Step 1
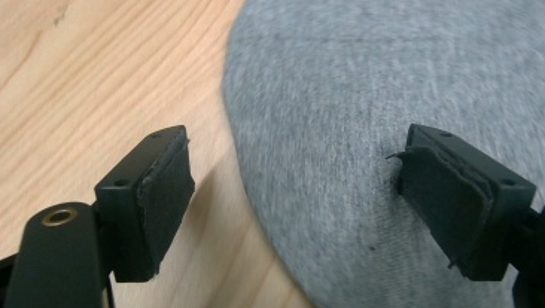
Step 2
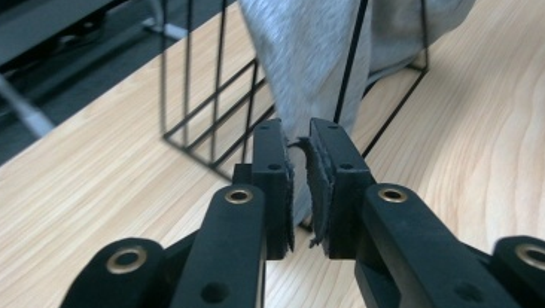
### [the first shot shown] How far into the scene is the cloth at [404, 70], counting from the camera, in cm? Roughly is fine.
approx. 12cm

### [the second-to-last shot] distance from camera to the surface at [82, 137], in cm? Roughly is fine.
approx. 12cm

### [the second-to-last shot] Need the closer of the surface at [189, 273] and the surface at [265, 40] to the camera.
the surface at [189, 273]

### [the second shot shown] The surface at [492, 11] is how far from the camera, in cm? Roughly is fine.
approx. 35cm

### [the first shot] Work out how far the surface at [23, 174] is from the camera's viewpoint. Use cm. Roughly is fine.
approx. 11cm

